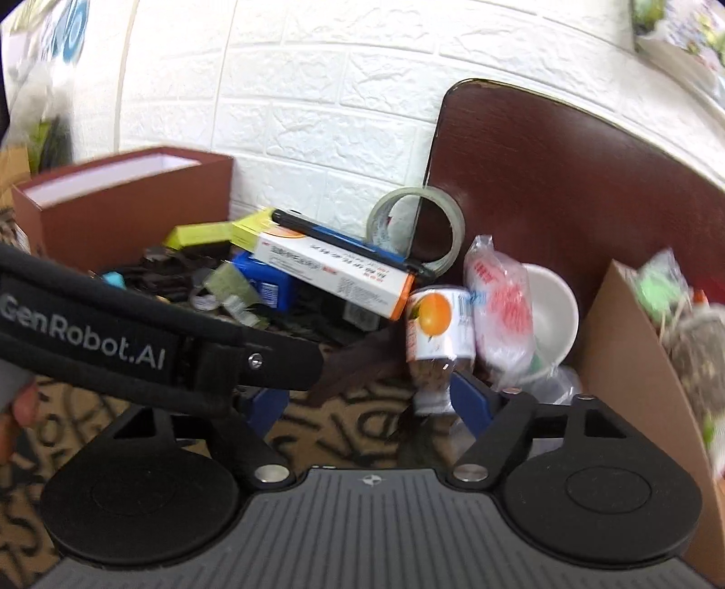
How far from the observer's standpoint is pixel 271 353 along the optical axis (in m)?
0.090

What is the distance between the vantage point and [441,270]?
31.0 centimetres

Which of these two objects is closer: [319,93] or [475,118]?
[475,118]

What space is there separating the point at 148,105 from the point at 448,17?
528 mm

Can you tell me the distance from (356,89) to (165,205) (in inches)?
10.17

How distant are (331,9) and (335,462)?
0.451 meters

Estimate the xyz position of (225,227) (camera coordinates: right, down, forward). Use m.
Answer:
(-0.159, -0.072, 0.343)

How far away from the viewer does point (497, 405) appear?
96 mm

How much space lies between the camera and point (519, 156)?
28.2 centimetres

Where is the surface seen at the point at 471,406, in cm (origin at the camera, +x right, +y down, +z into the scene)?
(3.4, 3.8, 10.5)

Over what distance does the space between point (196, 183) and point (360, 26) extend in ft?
0.907

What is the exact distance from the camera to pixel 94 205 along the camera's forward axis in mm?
242

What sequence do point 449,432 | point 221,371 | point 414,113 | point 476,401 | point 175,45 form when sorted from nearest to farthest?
point 221,371
point 476,401
point 449,432
point 414,113
point 175,45

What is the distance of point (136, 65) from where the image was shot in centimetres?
42.8

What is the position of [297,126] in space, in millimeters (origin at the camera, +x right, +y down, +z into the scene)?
(-90, -203, 373)

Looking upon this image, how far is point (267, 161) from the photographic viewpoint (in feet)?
1.337

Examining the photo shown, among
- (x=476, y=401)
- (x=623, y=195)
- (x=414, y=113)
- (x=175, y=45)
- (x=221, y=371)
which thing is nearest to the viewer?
(x=221, y=371)

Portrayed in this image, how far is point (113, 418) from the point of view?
16.7 cm

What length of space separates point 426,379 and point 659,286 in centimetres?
19.2

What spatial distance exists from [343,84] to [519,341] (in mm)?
323

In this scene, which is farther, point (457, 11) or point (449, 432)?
point (457, 11)

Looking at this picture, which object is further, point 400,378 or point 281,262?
point 400,378

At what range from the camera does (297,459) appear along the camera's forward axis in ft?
0.610
